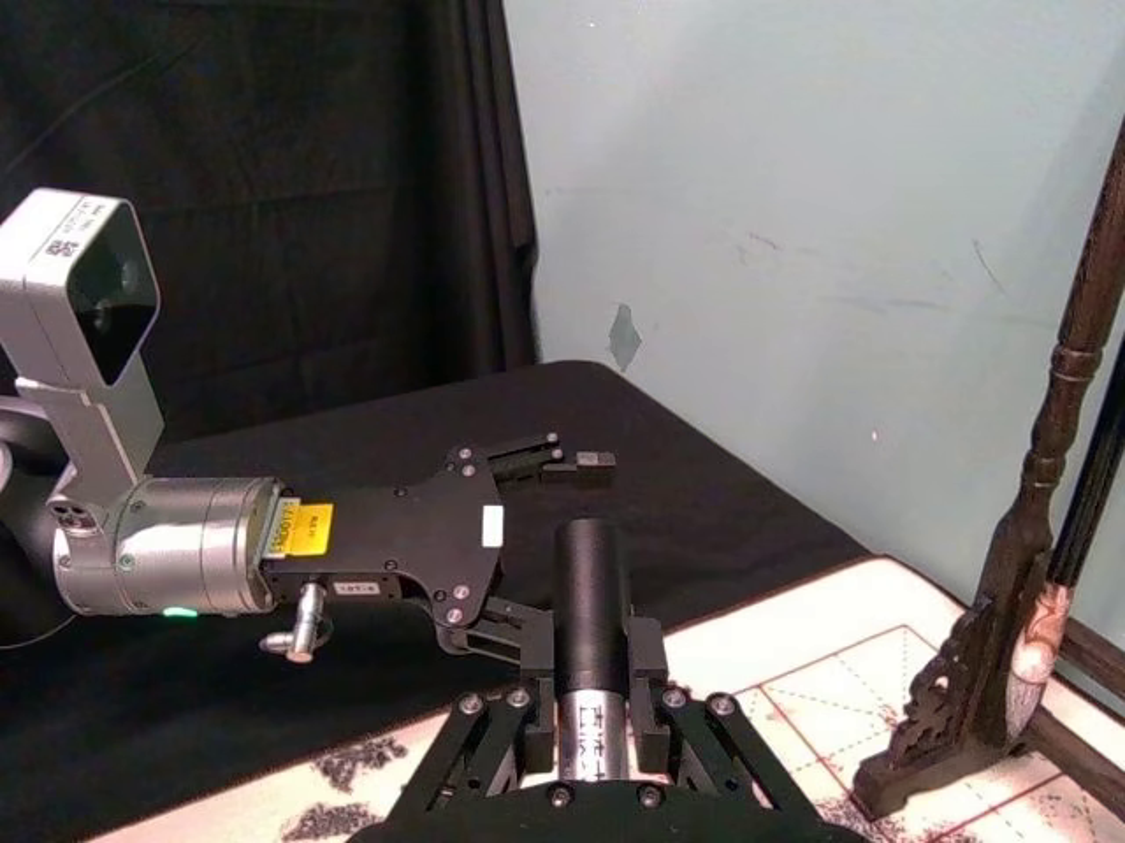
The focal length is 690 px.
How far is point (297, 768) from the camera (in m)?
0.334
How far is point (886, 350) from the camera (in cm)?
42.4
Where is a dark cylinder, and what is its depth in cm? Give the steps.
Pixel: (591, 587)
Edge pixels: (591, 518), (591, 689)
Apparent size = 689 − 518 = 171 px
Physical size ≈ 4.0 cm
Distance from the camera = focal length × physical size / apparent size = 690 × 4.0 / 171 = 16.1 cm
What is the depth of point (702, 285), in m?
0.583
